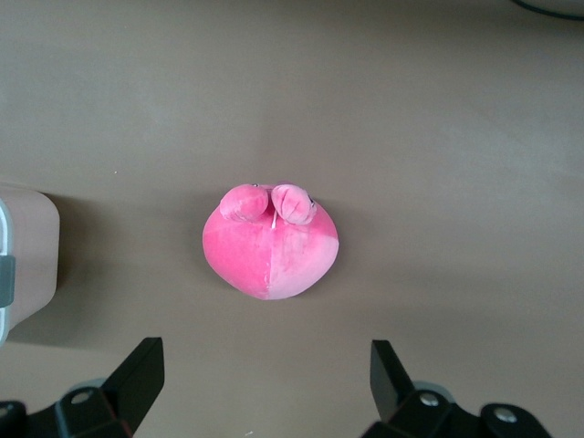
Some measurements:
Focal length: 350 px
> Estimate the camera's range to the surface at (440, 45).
roughly 52.6 centimeters
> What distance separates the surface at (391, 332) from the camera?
roughly 58.2 centimeters
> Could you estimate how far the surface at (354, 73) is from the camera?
roughly 53.1 centimeters
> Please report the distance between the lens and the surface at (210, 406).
roughly 60.1 centimeters
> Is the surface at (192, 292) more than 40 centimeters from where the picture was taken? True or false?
true
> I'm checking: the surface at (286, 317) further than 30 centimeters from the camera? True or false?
true
